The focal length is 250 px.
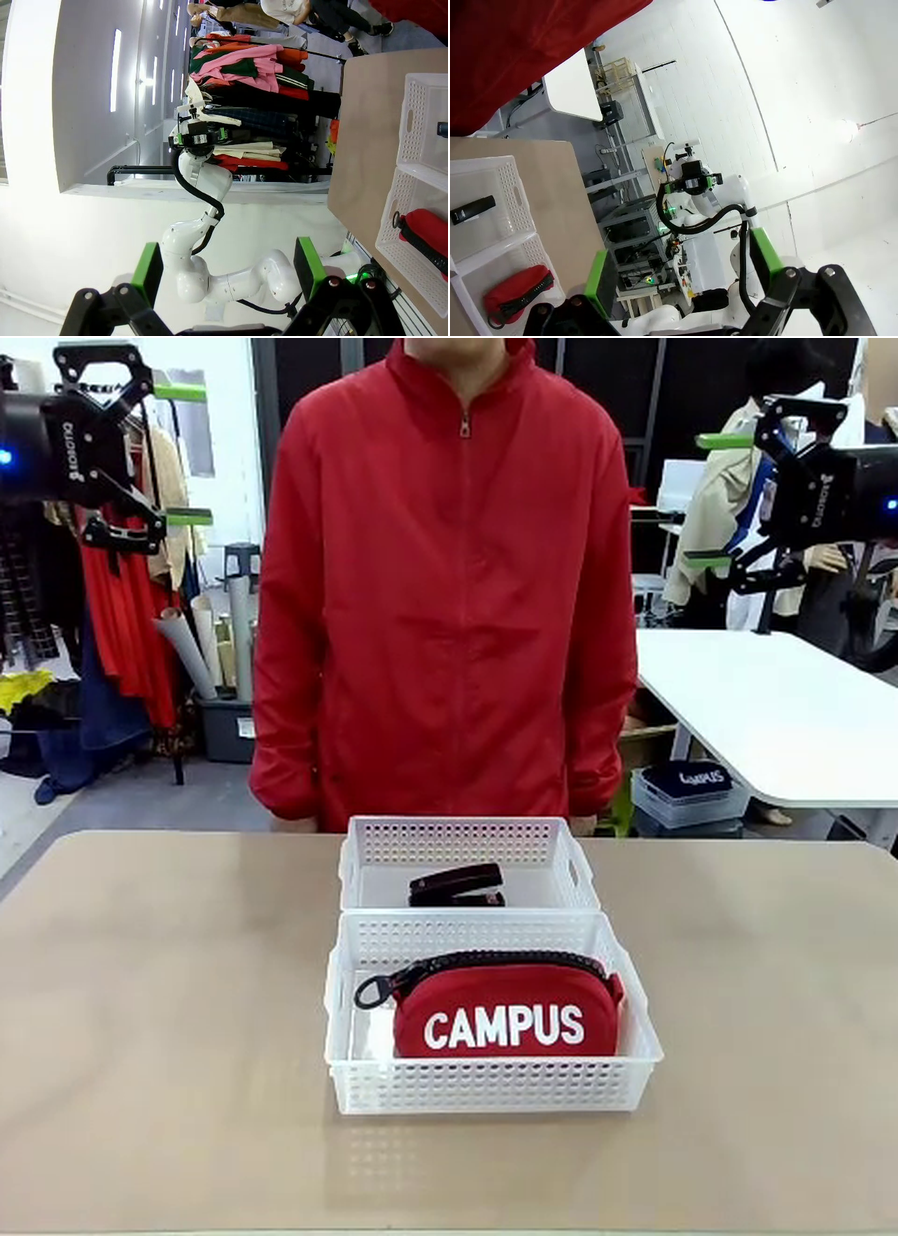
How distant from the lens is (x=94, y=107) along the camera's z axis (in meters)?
2.20

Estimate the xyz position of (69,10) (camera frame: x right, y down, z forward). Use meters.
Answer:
(-1.214, -1.244, 1.391)

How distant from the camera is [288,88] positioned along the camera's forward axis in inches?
66.40

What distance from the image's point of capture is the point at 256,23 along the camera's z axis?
2705mm

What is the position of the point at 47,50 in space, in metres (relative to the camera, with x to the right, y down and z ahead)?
(-1.258, -0.859, 1.311)

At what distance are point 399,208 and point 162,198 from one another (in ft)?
4.46

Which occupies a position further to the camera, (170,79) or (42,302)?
(170,79)

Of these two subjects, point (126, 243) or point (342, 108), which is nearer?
point (342, 108)

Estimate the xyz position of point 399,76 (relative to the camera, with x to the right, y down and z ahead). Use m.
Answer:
(0.450, -0.252, 0.521)

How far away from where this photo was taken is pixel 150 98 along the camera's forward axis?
416.5 centimetres

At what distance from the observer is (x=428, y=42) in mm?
1027

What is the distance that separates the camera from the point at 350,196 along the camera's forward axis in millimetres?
786

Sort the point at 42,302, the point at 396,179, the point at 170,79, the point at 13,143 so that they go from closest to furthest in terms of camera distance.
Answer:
the point at 396,179 < the point at 13,143 < the point at 42,302 < the point at 170,79

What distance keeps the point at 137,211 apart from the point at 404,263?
1493 mm

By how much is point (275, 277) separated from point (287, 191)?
896mm

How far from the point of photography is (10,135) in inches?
57.07

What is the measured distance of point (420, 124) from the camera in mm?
449

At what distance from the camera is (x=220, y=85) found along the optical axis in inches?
68.60

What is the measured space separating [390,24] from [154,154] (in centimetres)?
421.3

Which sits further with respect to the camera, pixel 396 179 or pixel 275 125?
pixel 275 125

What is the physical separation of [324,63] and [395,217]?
2748 mm

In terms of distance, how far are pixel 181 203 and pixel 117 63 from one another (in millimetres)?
2103

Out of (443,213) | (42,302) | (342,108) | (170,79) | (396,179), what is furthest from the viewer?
(170,79)
